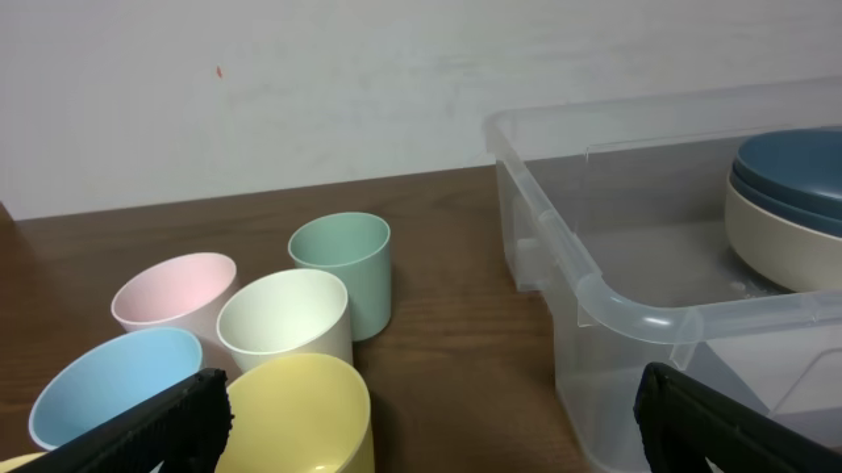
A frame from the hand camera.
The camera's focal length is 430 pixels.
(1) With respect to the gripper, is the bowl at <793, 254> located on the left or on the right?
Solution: right
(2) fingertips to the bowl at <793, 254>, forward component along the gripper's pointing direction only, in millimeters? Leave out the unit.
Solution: 194
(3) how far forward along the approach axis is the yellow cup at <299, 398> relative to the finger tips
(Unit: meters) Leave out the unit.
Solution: 0.095
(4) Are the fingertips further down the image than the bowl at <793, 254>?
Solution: yes
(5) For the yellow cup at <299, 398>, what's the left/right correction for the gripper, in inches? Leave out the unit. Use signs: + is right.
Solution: -2.6
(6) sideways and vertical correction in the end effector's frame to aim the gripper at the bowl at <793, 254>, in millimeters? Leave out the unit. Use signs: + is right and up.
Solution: [263, -70]
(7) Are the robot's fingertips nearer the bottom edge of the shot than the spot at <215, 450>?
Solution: no
